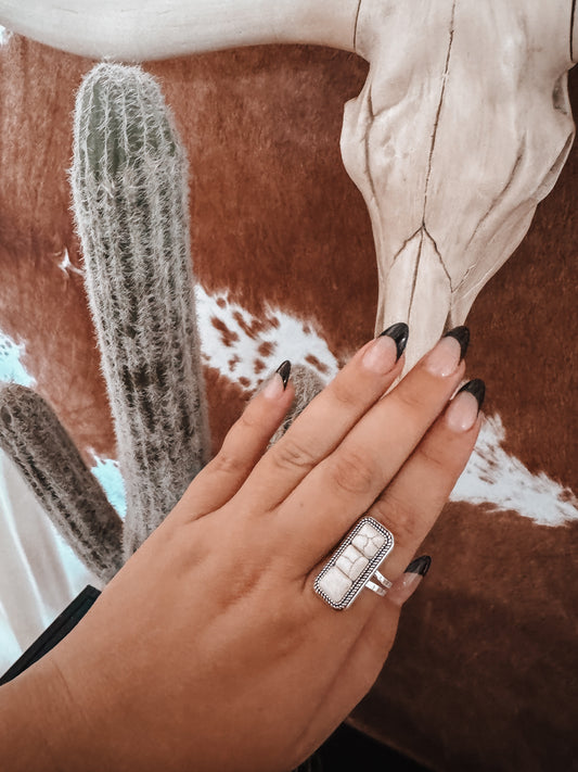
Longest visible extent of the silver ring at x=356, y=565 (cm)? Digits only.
3.6
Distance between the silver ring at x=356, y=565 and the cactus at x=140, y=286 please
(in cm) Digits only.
17.6
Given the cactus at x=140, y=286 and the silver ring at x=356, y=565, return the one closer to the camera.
silver ring
